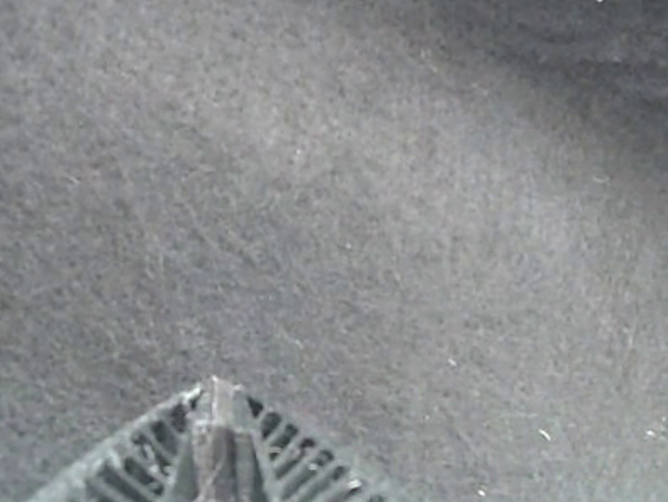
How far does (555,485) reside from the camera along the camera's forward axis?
0.166 meters

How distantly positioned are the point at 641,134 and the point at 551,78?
0.083 feet

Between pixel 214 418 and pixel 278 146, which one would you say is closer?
pixel 214 418

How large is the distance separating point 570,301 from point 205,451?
96 mm

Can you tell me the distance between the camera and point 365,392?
0.528 ft

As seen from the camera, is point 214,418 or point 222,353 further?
point 222,353

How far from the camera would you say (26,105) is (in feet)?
0.519

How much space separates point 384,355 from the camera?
0.164m

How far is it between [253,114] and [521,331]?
0.075 meters

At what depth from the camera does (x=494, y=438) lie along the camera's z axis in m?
0.165

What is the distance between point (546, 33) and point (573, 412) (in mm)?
90

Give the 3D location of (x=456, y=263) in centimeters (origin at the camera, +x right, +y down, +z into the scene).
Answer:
(2.7, 0.3, 17.3)

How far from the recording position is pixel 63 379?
14.7cm

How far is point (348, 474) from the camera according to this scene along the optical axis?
104 millimetres

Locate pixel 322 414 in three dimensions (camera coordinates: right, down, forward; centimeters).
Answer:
(-0.2, 3.4, 15.8)

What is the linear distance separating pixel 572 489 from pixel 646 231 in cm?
6.2

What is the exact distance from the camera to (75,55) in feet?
0.536

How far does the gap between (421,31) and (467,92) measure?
1.8cm

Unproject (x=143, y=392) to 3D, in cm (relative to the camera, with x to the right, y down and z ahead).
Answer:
(-3.8, 2.8, 15.0)

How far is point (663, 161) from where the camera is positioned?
0.631 feet
